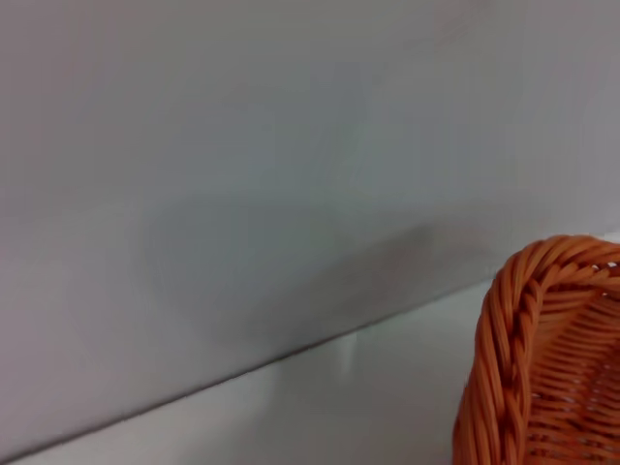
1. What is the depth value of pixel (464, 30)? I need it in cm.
I'd say 14.5 centimeters.
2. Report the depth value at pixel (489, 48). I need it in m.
I'd say 0.156 meters.
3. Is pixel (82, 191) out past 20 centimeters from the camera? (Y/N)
N
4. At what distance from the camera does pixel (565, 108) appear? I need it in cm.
Roughly 19.9 centimeters from the viewpoint.
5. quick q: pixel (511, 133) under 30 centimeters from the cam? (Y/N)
Y
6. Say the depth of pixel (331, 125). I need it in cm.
Depth: 15.4 centimeters.
